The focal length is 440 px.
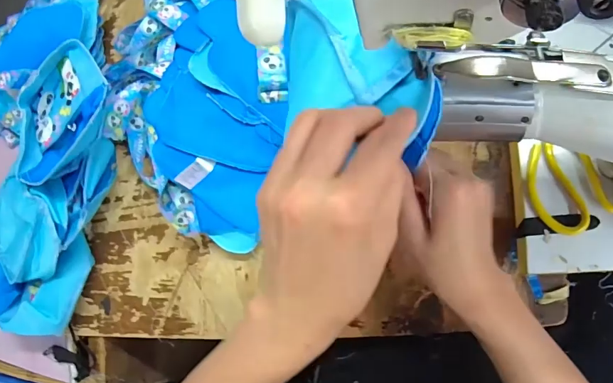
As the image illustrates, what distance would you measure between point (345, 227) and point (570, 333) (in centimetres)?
45.8

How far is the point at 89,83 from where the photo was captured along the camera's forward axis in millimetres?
487

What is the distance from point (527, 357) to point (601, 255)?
175 mm

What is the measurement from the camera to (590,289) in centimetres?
49.6

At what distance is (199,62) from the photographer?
1.764 feet

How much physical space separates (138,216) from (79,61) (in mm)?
227

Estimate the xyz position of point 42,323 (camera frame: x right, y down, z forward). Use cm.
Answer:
(-36.8, 16.7, 50.2)

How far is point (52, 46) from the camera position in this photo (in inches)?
23.12

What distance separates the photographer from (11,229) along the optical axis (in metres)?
0.537

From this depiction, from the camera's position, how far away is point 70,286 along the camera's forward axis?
1.705 feet

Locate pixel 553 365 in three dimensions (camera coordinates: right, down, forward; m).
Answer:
(0.188, 0.129, 0.275)

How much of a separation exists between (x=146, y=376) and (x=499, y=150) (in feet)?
1.997

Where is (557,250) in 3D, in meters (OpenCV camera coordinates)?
(0.251, 0.054, 0.384)

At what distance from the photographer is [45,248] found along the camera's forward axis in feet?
1.645

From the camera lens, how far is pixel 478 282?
279 mm

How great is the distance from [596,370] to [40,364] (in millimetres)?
830

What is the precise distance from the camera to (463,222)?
268mm
